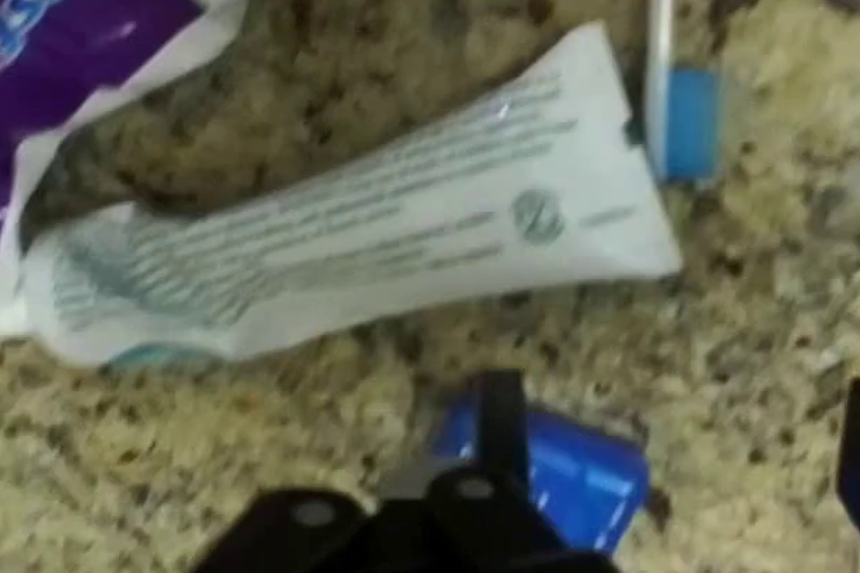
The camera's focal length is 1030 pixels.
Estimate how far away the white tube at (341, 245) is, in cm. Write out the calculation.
Real span ≈ 13.6 cm
Opposite edges: (47, 345), (633, 148)
Span in pixels = √((633 − 47)² + (345 − 148)²) = 618 px
Depth = focal length × real span / span in pixels = 1030 × 13.6 / 618 = 22.7 cm
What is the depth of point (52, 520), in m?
0.299
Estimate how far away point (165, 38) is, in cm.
19.7
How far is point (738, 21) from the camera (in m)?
0.203
